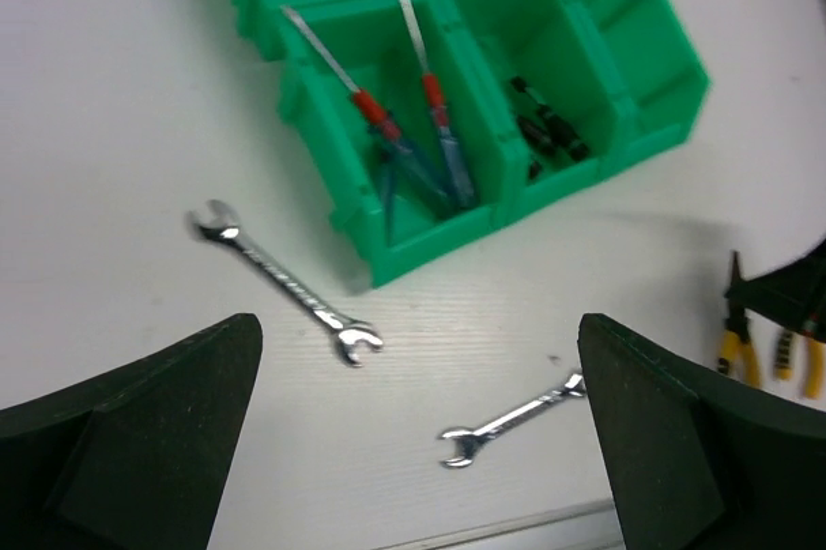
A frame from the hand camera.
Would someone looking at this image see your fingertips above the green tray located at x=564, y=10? No
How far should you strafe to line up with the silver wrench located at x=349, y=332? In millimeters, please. Left by 58 millimetres
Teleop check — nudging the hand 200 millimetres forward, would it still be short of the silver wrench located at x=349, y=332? No
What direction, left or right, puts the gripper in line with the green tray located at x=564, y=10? Right
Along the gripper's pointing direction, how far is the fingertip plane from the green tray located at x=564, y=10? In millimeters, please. 347 millimetres
